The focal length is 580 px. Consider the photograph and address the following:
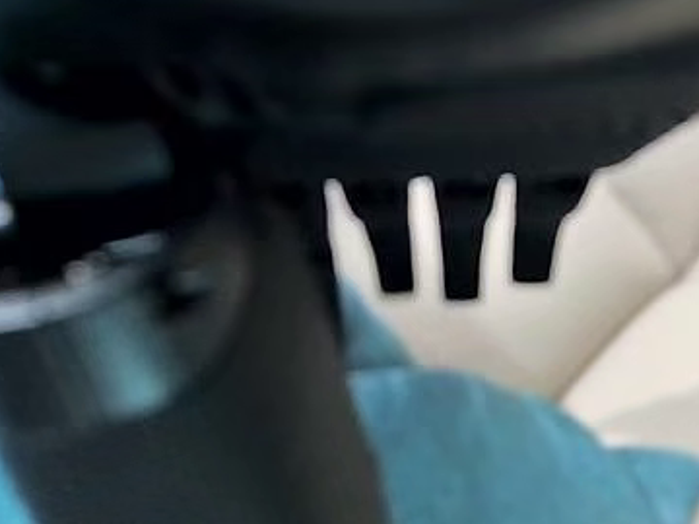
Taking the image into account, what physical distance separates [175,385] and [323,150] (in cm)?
3.0

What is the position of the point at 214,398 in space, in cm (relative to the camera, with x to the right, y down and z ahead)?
(-1.4, 1.5, 6.7)

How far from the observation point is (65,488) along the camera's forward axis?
0.230ft

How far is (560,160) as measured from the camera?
6.8cm

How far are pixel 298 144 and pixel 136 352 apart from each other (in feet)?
0.09

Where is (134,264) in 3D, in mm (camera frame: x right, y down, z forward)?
(-21, 0, 65)

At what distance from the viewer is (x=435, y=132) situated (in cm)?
6.4

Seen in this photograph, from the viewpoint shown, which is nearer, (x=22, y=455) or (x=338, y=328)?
(x=22, y=455)

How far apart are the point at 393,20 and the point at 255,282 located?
31 mm

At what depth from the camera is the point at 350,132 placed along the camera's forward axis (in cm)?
6.5

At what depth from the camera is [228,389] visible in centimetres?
6.8

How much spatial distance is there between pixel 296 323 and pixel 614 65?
45mm

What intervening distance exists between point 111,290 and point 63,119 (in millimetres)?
17

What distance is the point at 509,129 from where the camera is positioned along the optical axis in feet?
0.21

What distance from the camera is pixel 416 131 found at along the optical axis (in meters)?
0.06

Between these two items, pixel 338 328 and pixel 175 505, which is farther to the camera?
pixel 338 328

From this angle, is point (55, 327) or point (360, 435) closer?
point (55, 327)

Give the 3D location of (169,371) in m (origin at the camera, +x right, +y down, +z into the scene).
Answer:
(-0.018, 0.012, 0.065)

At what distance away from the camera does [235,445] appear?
7.0 cm

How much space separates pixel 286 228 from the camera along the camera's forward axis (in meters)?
0.07
